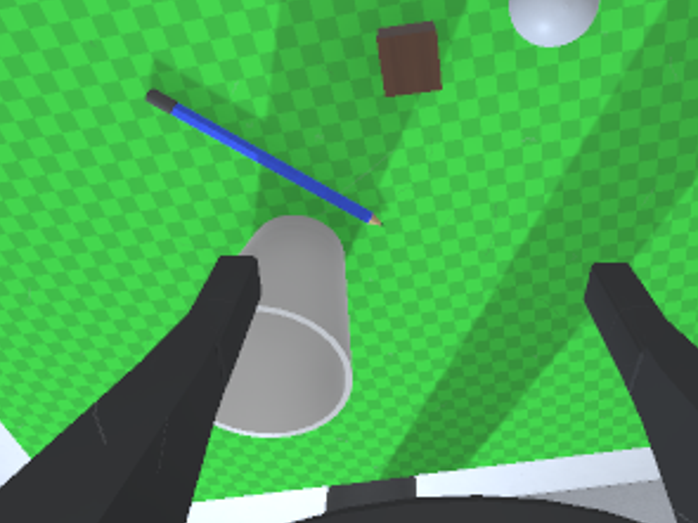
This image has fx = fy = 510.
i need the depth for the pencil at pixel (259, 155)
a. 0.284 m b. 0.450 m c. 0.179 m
a. 0.284 m
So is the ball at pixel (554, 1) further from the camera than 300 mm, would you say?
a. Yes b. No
b. No
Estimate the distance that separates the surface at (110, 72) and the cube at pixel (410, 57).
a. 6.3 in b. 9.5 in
a. 6.3 in
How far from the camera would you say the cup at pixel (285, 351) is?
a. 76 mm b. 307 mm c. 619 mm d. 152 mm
b. 307 mm
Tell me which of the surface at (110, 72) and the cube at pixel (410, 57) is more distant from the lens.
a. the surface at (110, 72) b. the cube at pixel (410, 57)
a. the surface at (110, 72)
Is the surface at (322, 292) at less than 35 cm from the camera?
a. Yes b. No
a. Yes
